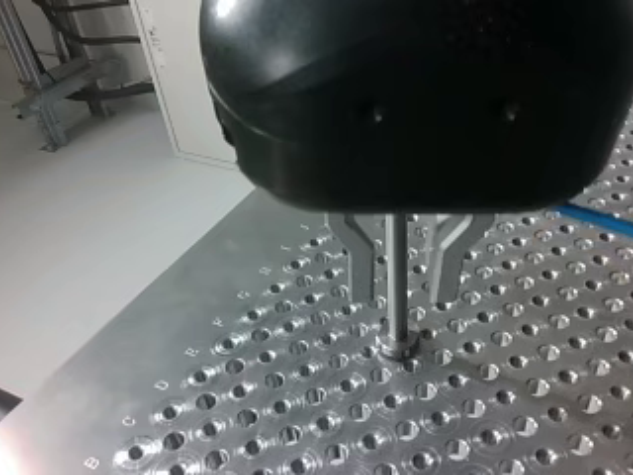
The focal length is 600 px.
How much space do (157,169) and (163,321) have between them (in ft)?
5.050

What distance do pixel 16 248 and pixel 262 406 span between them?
147.5cm

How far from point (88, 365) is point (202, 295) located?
5.9cm

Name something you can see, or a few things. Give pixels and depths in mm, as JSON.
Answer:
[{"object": "post", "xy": [396, 329], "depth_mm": 252}]

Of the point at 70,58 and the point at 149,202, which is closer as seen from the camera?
the point at 149,202

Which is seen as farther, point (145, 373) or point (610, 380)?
point (145, 373)

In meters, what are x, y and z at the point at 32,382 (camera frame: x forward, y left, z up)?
(1.187, 0.541, -0.279)

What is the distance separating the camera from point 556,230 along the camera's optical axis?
12.29 inches

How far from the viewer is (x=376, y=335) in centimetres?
26.3

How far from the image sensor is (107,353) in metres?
0.275

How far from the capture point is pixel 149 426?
0.241 metres

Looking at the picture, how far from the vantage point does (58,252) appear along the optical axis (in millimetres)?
1502

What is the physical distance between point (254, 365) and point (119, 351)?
6.3cm

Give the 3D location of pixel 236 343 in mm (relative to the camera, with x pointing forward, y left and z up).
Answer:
(272, 36, -48)

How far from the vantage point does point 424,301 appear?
0.281 meters

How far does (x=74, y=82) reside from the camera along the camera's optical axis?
186.7 cm

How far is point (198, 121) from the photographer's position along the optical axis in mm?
1660

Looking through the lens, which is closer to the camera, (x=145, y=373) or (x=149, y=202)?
(x=145, y=373)
